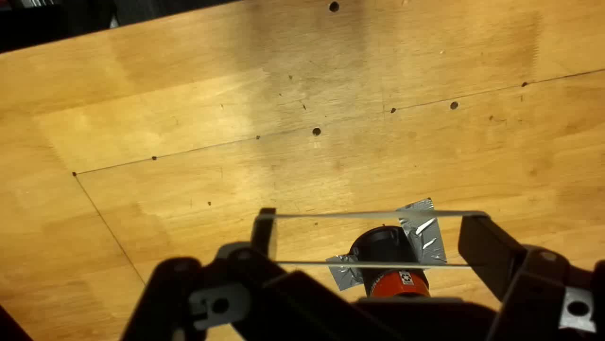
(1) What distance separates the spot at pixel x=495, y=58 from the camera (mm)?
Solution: Around 371 millimeters
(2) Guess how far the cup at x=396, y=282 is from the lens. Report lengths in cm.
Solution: Around 41.2 centimeters
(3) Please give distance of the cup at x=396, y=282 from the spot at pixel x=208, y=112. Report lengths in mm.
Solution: Around 296 millimeters
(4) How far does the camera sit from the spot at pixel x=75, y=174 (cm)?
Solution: Around 43.3 centimeters
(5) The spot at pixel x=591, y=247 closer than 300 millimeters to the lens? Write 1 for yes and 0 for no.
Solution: 0
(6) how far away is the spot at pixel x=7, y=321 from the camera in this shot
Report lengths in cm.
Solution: Around 56.9 centimeters
